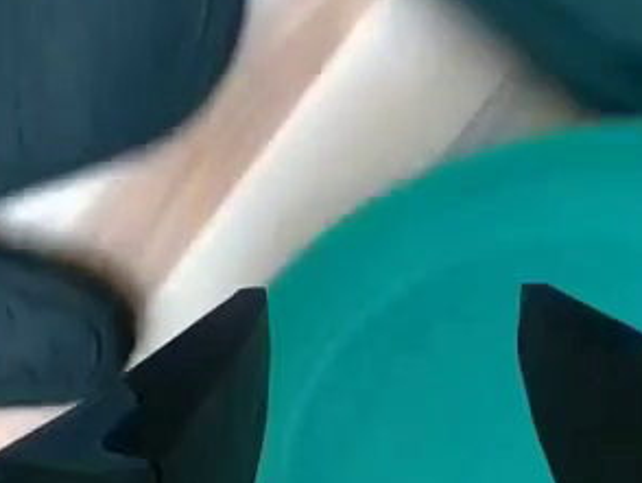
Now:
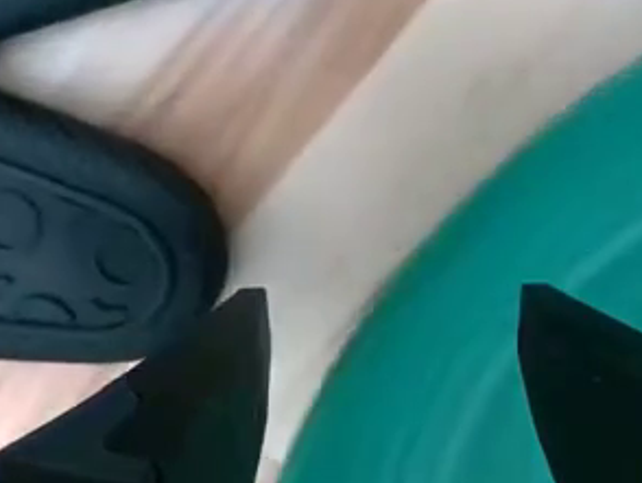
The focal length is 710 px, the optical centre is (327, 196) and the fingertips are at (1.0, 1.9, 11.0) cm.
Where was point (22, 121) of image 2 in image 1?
[0, 257]
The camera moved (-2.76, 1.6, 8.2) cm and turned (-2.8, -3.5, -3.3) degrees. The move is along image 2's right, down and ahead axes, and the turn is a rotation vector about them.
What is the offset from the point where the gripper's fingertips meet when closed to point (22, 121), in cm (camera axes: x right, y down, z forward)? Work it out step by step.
Same point in image 1: (0, 257)
Lens distortion: small
With the camera's turn undone = (0, 257) rotated by (2.8, 3.5, 3.3) degrees = (50, 204)
Shift in y = 204 - 121 = 83 px
Pixels from centre = 204 - 196 = 8 px
Depth = (focal length × move down - pixels from centre × move ahead) / shift = (710 × 1.6 - 8 × 8.2) / 83 = (1136 - 65.6) / 83 = 1070.4 / 83 = 12.9 cm
Right of the camera = (x - centre x) × depth / focal length = (22 - 327) × 12.9 / 710 = -5.5 cm
Down from the camera = (y - centre y) × depth / focal length = (121 - 196) × 12.9 / 710 = -1.4 cm
From the fingertips = (right, down, depth) - fingertips = (-5.5, -1.4, 12.9) - (1.0, 1.9, 11.0) = (-6.5, -3.3, 1.9) cm
Between the fingers? no
